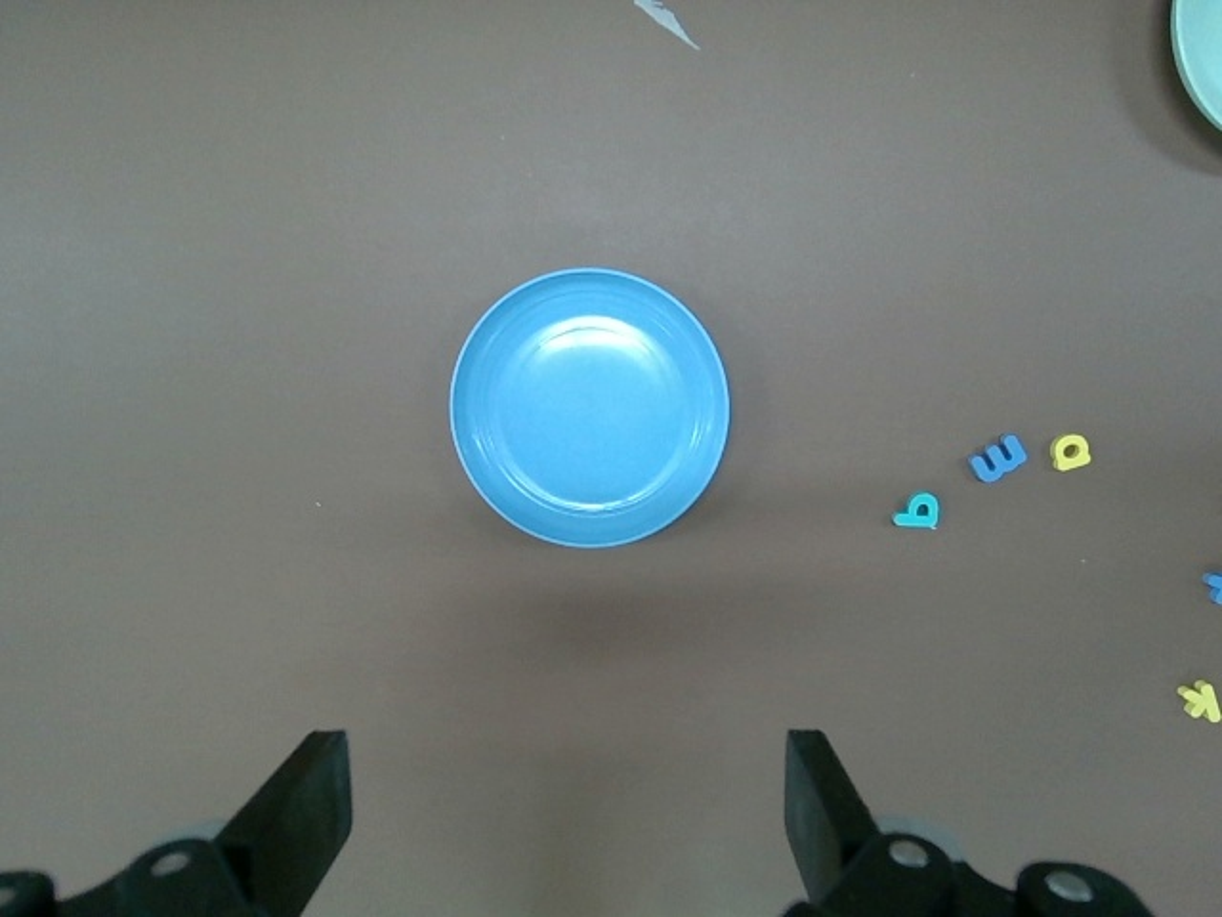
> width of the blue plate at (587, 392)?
About 19.6 cm, judging by the image.
